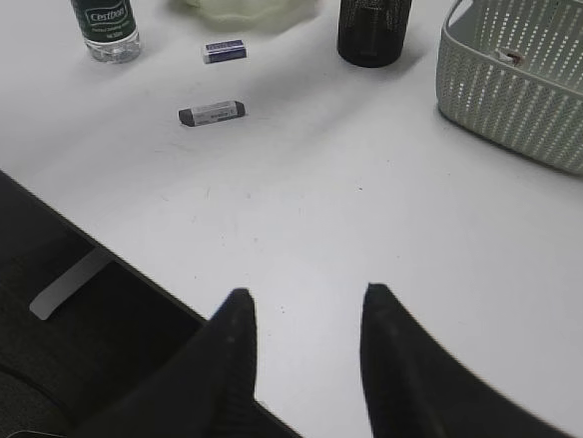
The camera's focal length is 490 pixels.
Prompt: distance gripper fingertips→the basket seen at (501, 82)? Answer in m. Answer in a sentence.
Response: The basket seen at (501, 82) lies roughly 0.379 metres from the fingertips.

